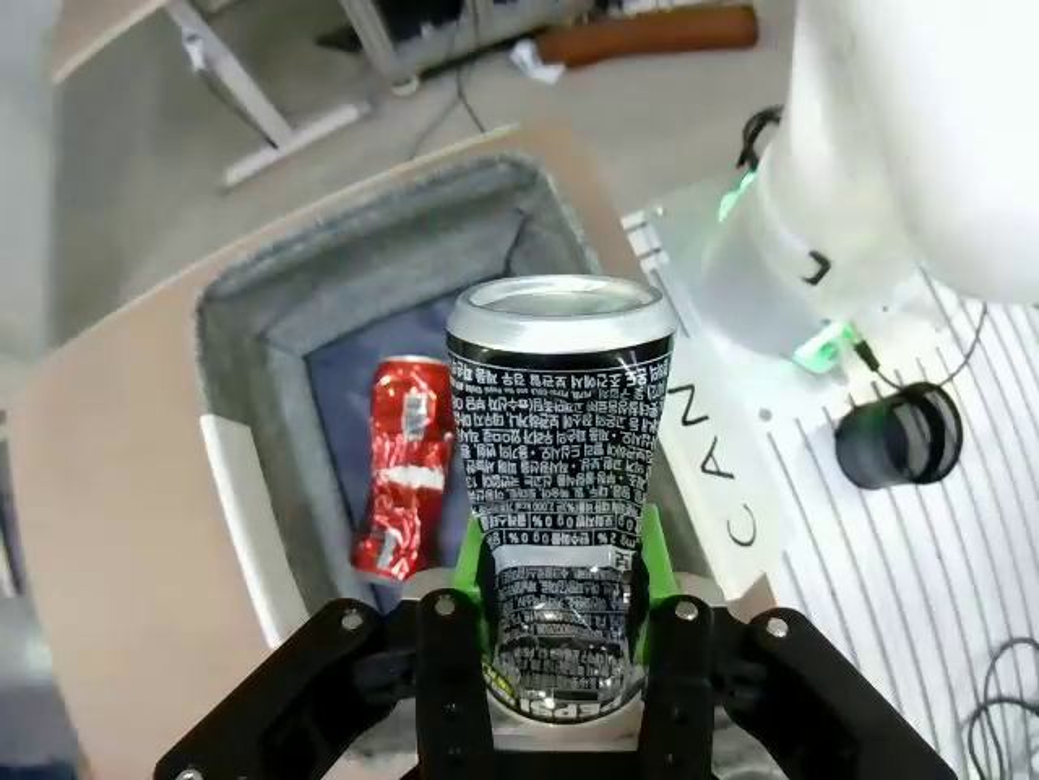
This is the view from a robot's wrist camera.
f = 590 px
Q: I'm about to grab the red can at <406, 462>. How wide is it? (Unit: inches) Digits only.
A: 1.8
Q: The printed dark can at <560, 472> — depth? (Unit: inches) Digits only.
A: 4.5
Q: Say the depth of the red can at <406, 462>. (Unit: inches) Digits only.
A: 13.0
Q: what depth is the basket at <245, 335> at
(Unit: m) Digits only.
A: 0.357
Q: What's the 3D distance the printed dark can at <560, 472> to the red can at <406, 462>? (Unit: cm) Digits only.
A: 22.8
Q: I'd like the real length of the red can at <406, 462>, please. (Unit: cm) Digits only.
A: 13.0
